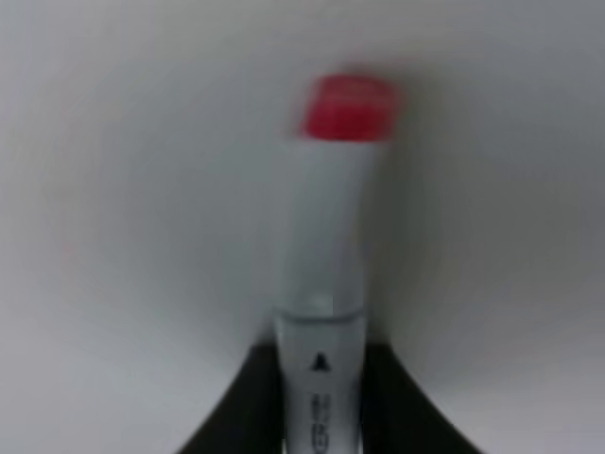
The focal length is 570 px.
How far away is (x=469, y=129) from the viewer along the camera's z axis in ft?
0.318

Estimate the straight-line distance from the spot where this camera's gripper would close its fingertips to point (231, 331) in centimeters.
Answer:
2.2

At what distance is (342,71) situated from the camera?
0.092m

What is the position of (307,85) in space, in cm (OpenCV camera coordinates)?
(0.1, -2.4, 9.4)

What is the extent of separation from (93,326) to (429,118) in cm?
8.0

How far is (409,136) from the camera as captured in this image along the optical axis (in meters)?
0.097

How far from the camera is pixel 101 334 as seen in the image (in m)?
0.122

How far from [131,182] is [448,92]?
0.190 ft

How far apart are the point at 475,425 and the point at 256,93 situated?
0.072 meters

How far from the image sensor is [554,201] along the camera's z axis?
105 millimetres

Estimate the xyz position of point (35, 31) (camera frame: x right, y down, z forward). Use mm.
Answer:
(-42, -32, 91)

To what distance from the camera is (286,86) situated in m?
0.094

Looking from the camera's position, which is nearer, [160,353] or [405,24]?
[405,24]

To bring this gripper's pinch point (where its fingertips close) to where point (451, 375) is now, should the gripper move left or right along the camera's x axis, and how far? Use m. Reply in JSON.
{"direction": "right", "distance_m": 0.027}

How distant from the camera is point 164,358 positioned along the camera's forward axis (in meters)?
0.110

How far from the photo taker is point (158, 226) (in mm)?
109

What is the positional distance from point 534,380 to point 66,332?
0.330ft

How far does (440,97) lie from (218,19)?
0.038 m

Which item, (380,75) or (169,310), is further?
(169,310)

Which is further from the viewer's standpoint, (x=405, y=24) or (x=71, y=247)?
(x=71, y=247)

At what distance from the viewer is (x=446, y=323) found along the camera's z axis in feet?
0.390

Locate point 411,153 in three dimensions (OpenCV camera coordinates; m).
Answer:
(0.019, -0.013, 0.099)

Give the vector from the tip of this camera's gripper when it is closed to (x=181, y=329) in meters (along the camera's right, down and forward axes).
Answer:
(-0.030, -0.010, 0.001)
